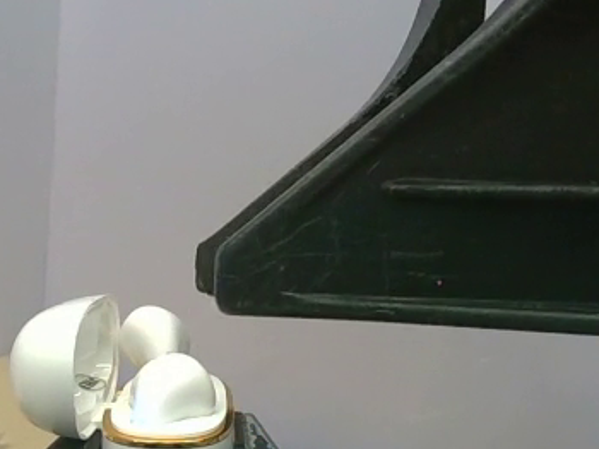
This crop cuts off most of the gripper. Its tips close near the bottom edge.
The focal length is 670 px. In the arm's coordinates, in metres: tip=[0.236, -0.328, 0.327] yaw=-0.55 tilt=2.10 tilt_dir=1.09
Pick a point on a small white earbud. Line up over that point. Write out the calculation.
Small white earbud: pixel (173, 386)
Going straight down, the gripper lands at: (172, 434)
Gap right in the image ~ 0.000 m
Gap up in the image ~ -0.028 m, ignoring height (the point only appears above the landing spot because of the viewpoint)
Image right, in the arm's axes = (cos(yaw), sin(yaw)) = (cos(-0.55), sin(-0.55)) = (0.853, -0.523)
Image up, in the arm's axes = (-sin(yaw), cos(yaw)) = (0.523, 0.853)
Move = gap right * image right + gap up * image up = 0.000 * (0.853, -0.523) + (-0.028) * (0.523, 0.853) = (-0.015, -0.024) m
New position = tip + move = (0.236, -0.328) + (-0.015, -0.024) = (0.221, -0.352) m
Length of the move = sqrt((-0.015)**2 + (-0.024)**2) = 0.028 m
Lined up before moving (within 0.02 m)? 0.028 >= 0.02, so no
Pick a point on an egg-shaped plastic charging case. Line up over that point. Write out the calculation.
Egg-shaped plastic charging case: pixel (166, 425)
Going straight down, the gripper lands at: (172, 434)
Gap right in the image ~ -0.002 m
Gap up in the image ~ -0.034 m
Image right, in the arm's axes = (cos(yaw), sin(yaw)) = (cos(-0.55), sin(-0.55)) = (0.853, -0.523)
Image up, in the arm's axes = (-sin(yaw), cos(yaw)) = (0.523, 0.853)
Move = gap right * image right + gap up * image up = -0.002 * (0.853, -0.523) + (-0.034) * (0.523, 0.853) = (-0.019, -0.028) m
New position = tip + move = (0.236, -0.328) + (-0.019, -0.028) = (0.217, -0.356) m
Length of the move = sqrt((-0.019)**2 + (-0.028)**2) = 0.034 m
Lined up before moving (within 0.02 m)? 0.034 >= 0.02, so no
